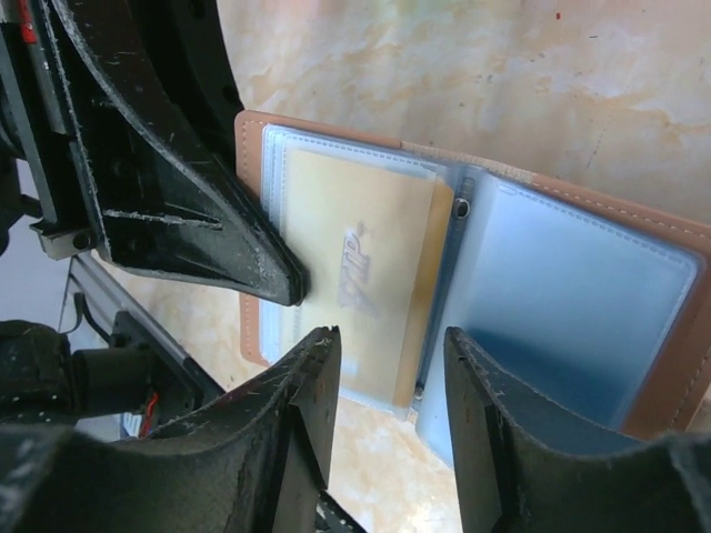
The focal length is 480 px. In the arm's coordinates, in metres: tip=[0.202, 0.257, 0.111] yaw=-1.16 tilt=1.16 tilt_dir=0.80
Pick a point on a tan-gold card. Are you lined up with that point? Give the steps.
Tan-gold card: pixel (366, 261)
Going straight down, the gripper lands at: (416, 336)
Error right in the picture ≈ -0.009 m
Error up in the picture ≈ 0.025 m
Picture right, in the arm's axes = (cos(yaw), sin(yaw)) = (cos(-1.16), sin(-1.16)) = (0.399, -0.917)
Picture up, in the arm's axes = (-sin(yaw), cos(yaw)) = (0.917, 0.399)
Move = error right × picture right + error up × picture up = -0.009 × (0.399, -0.917) + 0.025 × (0.917, 0.399) = (0.019, 0.018) m
New position = tip + move = (0.202, 0.257) + (0.019, 0.018) = (0.221, 0.275) m
Distance to move = √(0.019² + 0.018²) = 0.026 m
Lined up (within 0.02 m)? 0.026 ≥ 0.02, so no
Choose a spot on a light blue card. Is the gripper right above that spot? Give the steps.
Light blue card: pixel (569, 300)
Going straight down, the gripper lands at: (416, 336)
Error right in the picture ≈ 0.052 m
Error up in the picture ≈ 0.009 m
Picture right, in the arm's axes = (cos(yaw), sin(yaw)) = (cos(-1.16), sin(-1.16)) = (0.399, -0.917)
Picture up, in the arm's axes = (-sin(yaw), cos(yaw)) = (0.917, 0.399)
Move = error right × picture right + error up × picture up = 0.052 × (0.399, -0.917) + 0.009 × (0.917, 0.399) = (0.029, -0.044) m
New position = tip + move = (0.202, 0.257) + (0.029, -0.044) = (0.231, 0.213) m
Distance to move = √(0.029² + (-0.044)²) = 0.053 m
Lined up (within 0.02 m)? 0.053 ≥ 0.02, so no
